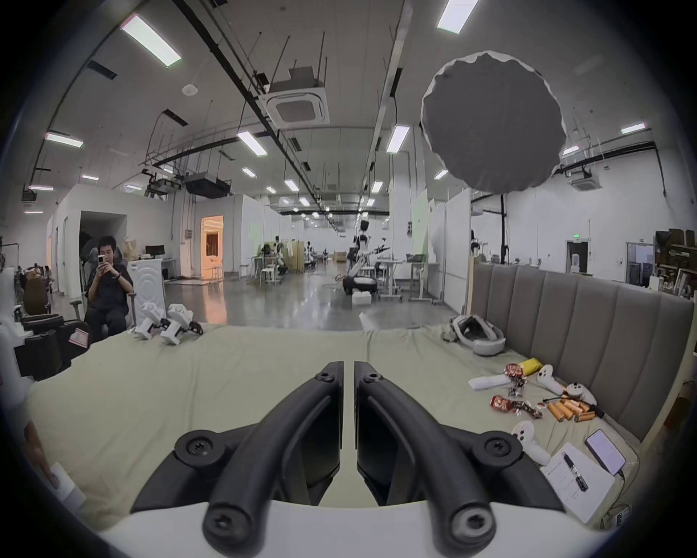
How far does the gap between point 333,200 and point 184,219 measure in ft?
18.323

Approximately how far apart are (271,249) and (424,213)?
491.0cm

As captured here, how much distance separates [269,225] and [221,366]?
725.8 centimetres

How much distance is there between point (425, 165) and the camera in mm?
5911

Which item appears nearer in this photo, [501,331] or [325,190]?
[501,331]

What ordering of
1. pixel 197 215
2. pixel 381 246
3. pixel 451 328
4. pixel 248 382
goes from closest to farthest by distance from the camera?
pixel 248 382 < pixel 451 328 < pixel 381 246 < pixel 197 215

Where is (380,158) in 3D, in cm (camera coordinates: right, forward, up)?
(106.6, 614.3, 408.1)

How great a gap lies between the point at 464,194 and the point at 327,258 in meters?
5.068

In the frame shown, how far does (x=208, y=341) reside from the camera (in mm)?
780

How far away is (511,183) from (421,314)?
7.863 ft

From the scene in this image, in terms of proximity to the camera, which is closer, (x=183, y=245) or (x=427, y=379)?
(x=427, y=379)

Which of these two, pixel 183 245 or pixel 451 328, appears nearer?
pixel 451 328

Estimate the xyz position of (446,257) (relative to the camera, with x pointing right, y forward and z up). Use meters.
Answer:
(1.684, 3.299, 0.390)

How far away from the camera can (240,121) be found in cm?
328.3

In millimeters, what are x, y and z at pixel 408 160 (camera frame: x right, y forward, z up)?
(1866, 5619, 3717)

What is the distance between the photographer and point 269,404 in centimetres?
45.3

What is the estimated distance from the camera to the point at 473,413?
15.37 inches

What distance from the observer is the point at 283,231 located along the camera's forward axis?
7.076m

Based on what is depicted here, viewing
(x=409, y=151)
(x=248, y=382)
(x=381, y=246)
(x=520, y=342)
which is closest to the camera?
(x=248, y=382)

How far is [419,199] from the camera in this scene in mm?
3986

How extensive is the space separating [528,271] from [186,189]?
878.4 cm

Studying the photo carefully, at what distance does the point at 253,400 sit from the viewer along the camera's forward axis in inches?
18.08

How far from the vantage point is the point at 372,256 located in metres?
4.483
